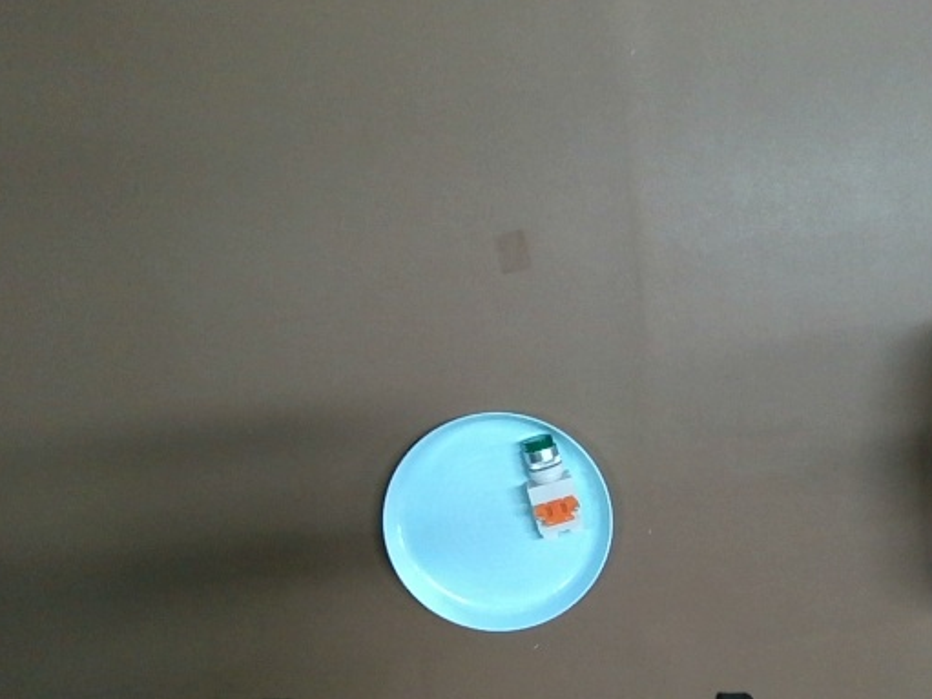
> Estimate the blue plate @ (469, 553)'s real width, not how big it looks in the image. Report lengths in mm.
Roughly 184 millimetres.
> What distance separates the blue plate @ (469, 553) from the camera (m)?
About 0.586 metres.
